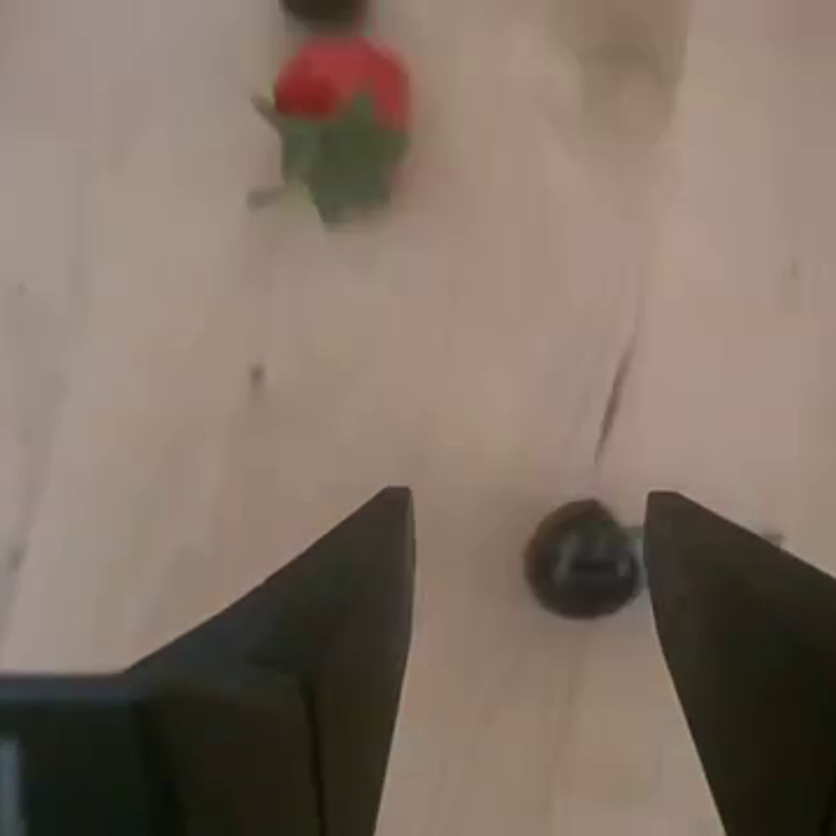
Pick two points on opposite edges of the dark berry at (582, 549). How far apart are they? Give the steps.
Actual size ≈ 2.5 cm
Edge pixels: (582, 500), (582, 618)
Size in pixels = 618 − 500 = 118 px
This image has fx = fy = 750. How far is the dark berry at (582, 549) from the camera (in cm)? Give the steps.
Depth = focal length × actual size / size in pixels = 750 × 2.5 / 118 = 15.9 cm
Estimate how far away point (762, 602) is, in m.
0.074
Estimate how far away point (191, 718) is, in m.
0.040
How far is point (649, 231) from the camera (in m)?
0.170
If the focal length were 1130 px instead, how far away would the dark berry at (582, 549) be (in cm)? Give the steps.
Depth = focal length × actual size / size in pixels = 1130 × 2.5 / 118 = 23.9 cm
